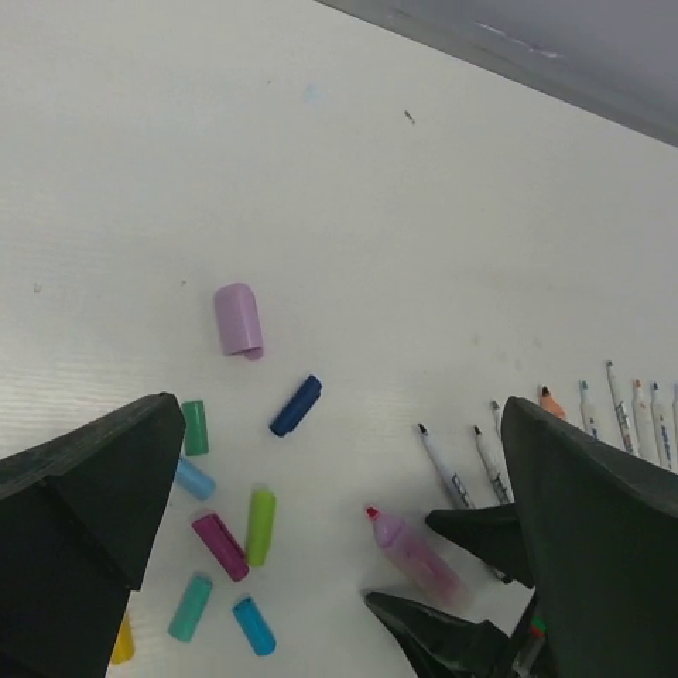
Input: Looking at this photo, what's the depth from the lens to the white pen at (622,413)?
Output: Roughly 49.1 cm.
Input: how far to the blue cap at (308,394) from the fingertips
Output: Roughly 19.4 cm.
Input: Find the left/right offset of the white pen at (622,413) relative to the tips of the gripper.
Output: Right by 23.9 cm.
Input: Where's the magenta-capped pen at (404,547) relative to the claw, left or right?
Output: Right.
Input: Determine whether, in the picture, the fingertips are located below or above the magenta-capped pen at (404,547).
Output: Above.
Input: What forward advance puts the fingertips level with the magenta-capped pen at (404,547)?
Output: Roughly 4.0 cm.
